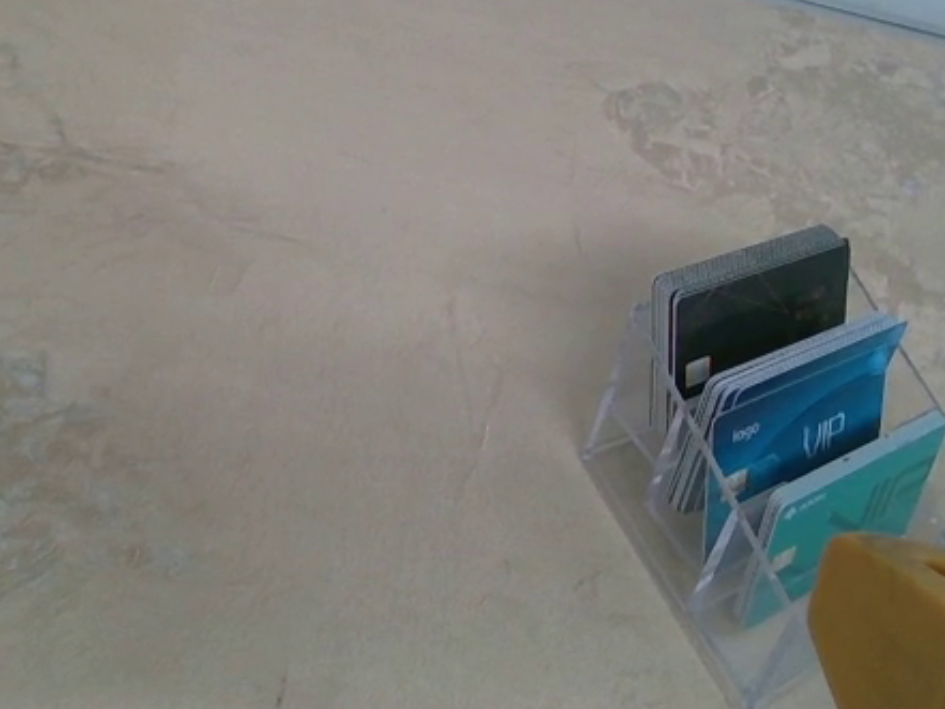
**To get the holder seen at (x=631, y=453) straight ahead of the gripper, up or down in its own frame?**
down

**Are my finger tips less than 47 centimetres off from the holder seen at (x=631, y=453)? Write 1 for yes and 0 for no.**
1

